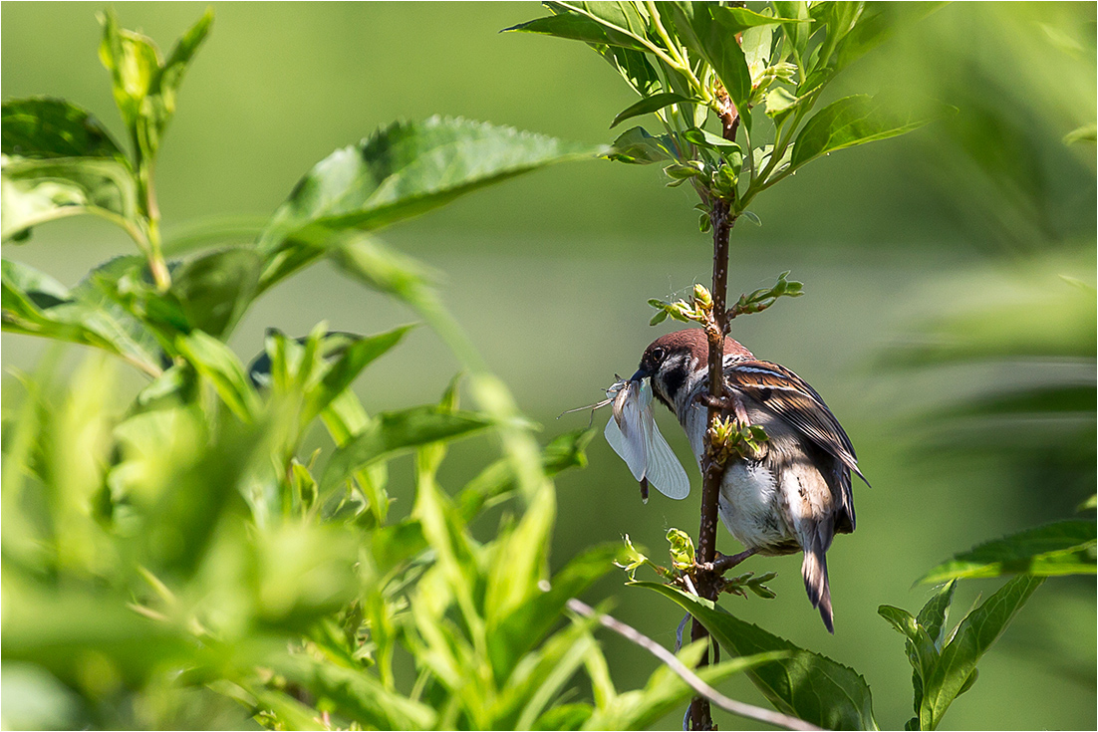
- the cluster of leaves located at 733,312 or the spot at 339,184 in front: the spot at 339,184
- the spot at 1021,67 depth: 36.4 cm
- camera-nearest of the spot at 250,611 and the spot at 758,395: the spot at 250,611
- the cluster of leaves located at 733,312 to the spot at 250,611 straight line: 20.2 cm
